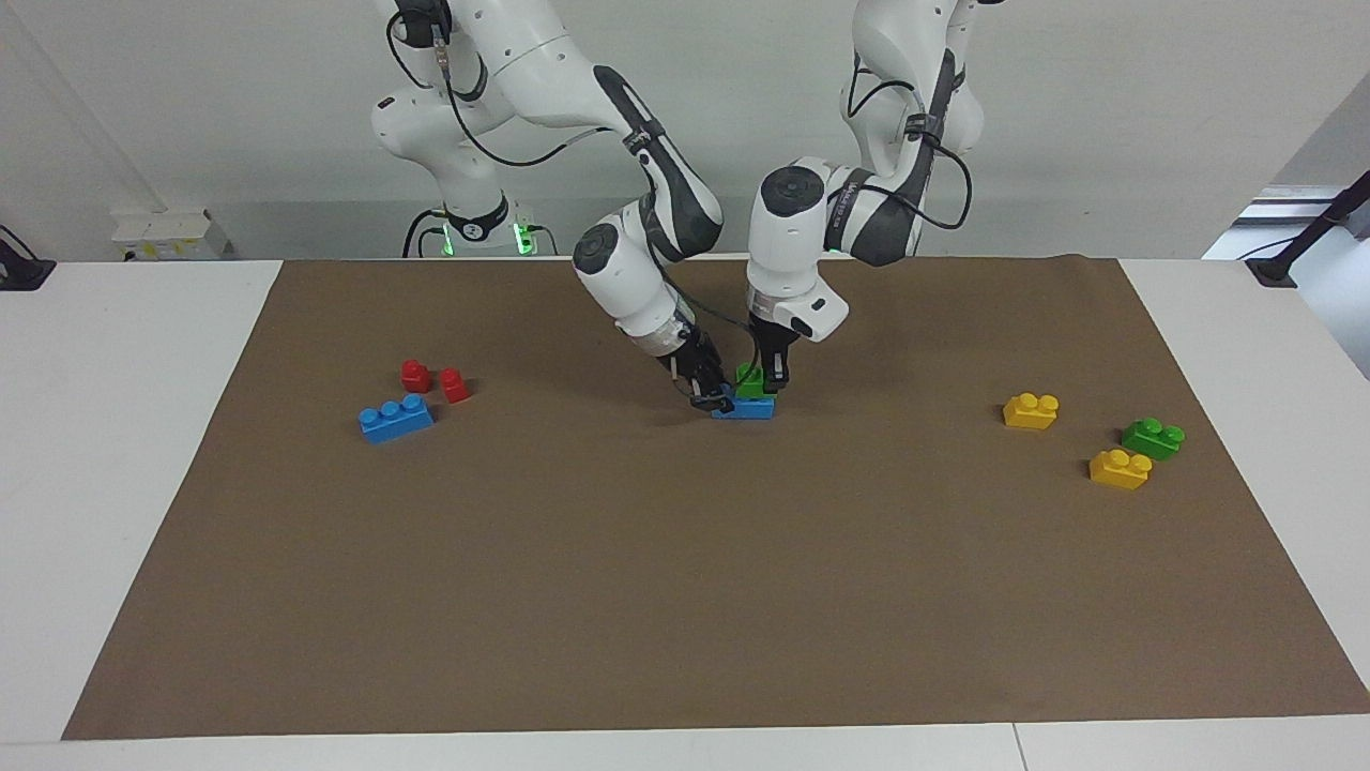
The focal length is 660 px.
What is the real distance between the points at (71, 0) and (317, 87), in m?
0.480
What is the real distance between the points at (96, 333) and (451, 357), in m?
0.600
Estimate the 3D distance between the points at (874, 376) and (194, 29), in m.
1.652
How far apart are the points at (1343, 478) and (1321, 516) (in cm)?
9.7
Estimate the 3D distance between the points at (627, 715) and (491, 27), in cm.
82.4
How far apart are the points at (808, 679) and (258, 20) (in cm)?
173.4
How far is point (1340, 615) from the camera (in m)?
0.882
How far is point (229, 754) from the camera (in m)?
0.758
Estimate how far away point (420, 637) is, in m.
0.840
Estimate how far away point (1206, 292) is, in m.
1.230
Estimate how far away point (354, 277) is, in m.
1.207
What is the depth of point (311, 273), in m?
1.207
